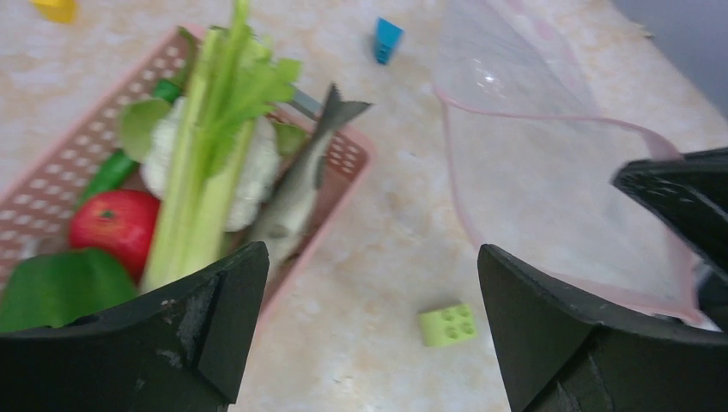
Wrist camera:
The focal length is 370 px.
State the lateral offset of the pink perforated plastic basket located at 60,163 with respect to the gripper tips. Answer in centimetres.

Left: 24.3 cm.

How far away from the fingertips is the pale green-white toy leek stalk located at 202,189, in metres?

~0.170 m.

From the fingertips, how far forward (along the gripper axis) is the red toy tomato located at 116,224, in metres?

~0.087 m.

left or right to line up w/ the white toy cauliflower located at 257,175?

Left.

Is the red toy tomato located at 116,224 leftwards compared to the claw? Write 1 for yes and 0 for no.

1

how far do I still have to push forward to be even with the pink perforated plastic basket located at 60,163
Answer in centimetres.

~12.9 cm.

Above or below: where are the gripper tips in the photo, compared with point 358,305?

Above.

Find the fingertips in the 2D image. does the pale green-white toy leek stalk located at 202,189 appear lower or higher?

Higher.

